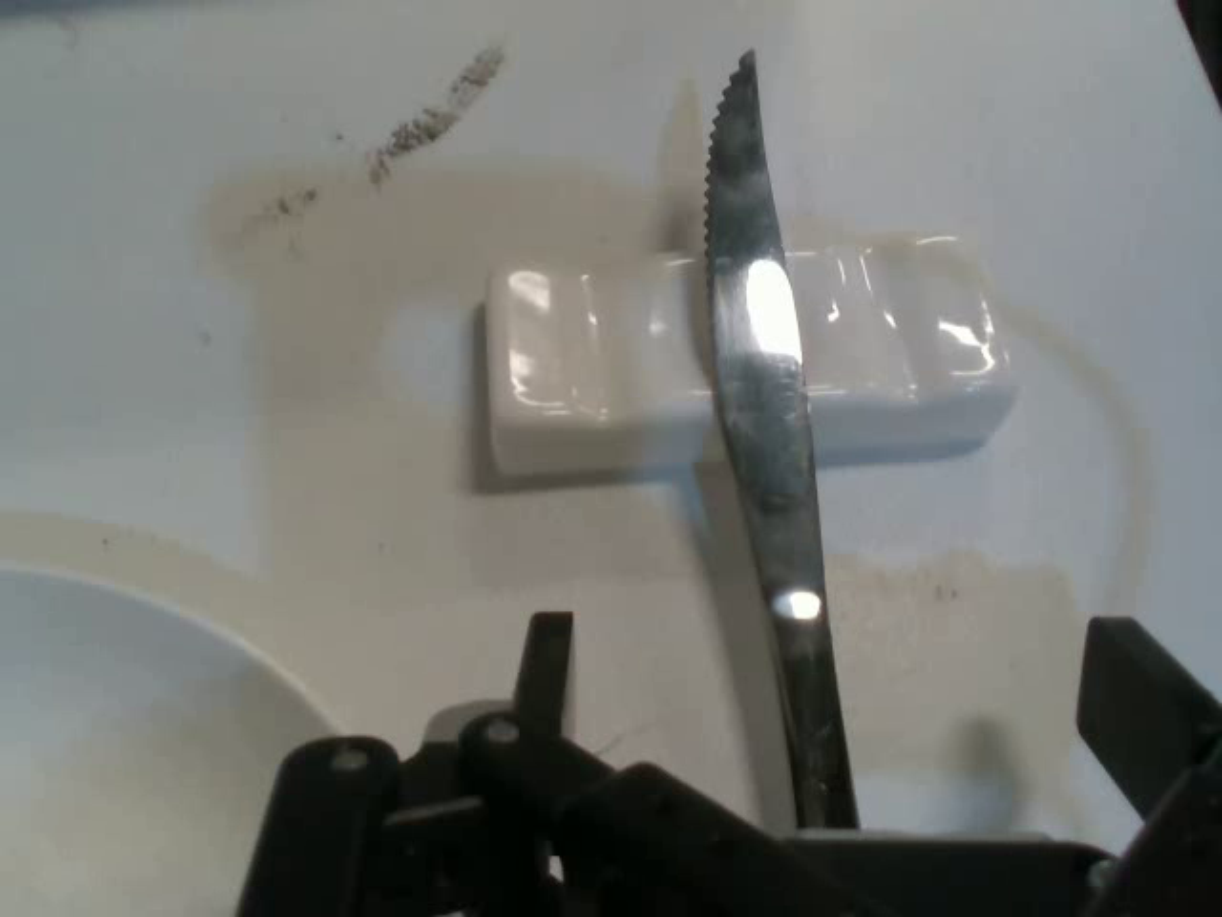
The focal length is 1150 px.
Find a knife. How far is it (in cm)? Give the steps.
Pixel: (757, 342)
Opposite edges: (727, 448), (813, 438)
Span in the image = sqrt((813 - 727)**2 + (448 - 438)**2) = 87 px
Actual span ~ 1.6 cm
Distance = focal length * actual span / span in the image = 1150 * 1.6 / 87 = 21.1 cm
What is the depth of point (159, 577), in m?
0.216
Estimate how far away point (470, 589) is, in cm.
21.7
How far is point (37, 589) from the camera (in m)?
0.191
